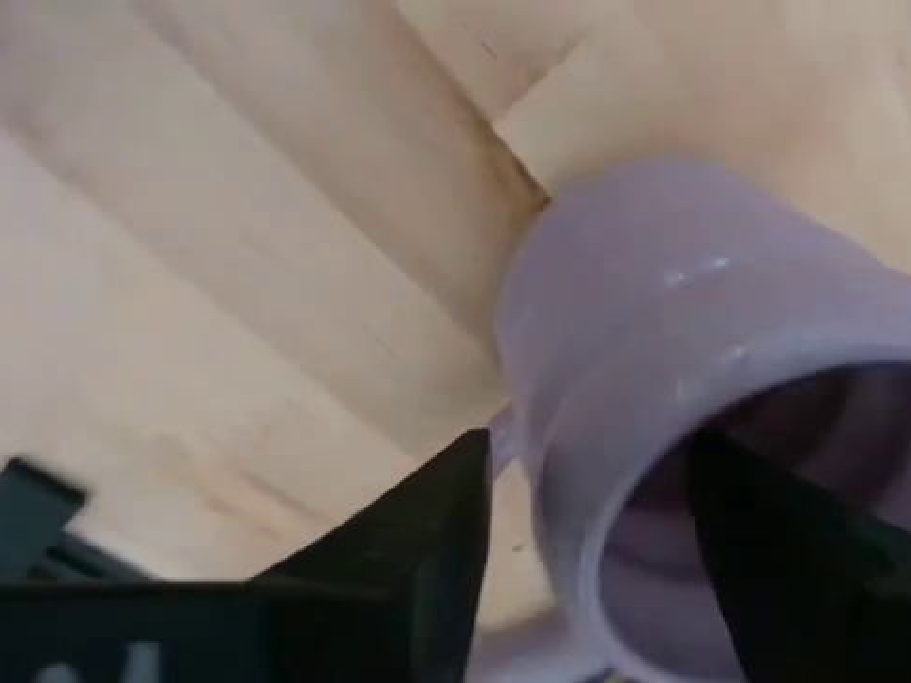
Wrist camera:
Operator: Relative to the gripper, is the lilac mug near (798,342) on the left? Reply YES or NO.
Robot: NO
